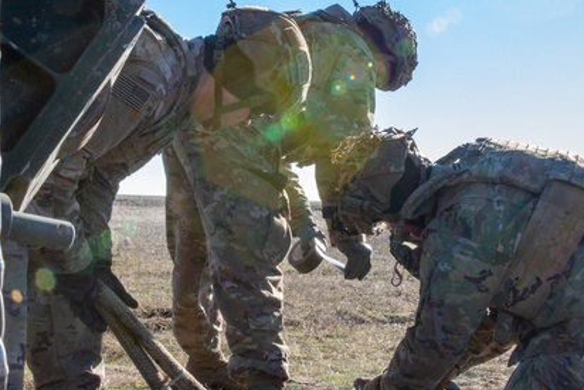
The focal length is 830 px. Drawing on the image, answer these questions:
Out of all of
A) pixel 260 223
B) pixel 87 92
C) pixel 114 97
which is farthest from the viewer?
pixel 260 223

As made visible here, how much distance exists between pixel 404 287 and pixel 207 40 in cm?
762

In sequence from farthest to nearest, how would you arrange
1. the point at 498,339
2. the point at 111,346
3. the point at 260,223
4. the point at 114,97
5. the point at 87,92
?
the point at 111,346
the point at 260,223
the point at 498,339
the point at 114,97
the point at 87,92

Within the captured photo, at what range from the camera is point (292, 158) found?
19.1 feet

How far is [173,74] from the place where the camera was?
3951 millimetres

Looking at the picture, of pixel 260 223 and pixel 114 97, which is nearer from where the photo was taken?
pixel 114 97

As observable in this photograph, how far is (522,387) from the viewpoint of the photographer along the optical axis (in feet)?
12.5

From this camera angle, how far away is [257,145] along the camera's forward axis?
5.36m

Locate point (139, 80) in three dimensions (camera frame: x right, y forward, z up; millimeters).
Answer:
(-690, 3679, 518)

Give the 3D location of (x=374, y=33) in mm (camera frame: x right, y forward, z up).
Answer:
(740, 7554, 1467)

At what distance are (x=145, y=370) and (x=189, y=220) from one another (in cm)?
227

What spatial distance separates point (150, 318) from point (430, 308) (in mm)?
4219

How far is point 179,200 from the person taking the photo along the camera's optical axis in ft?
18.9

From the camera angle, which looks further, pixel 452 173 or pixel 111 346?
pixel 111 346

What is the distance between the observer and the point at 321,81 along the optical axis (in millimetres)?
6618

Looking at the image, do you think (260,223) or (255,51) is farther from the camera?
(260,223)

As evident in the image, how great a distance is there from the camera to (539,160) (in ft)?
13.2

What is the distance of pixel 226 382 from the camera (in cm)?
550

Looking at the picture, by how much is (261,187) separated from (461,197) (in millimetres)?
1487

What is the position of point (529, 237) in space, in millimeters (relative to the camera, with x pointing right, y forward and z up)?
(1071, 3890, -190)

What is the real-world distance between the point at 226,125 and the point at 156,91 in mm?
707

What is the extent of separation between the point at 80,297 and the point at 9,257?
1.29 m

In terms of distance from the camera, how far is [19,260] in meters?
2.60
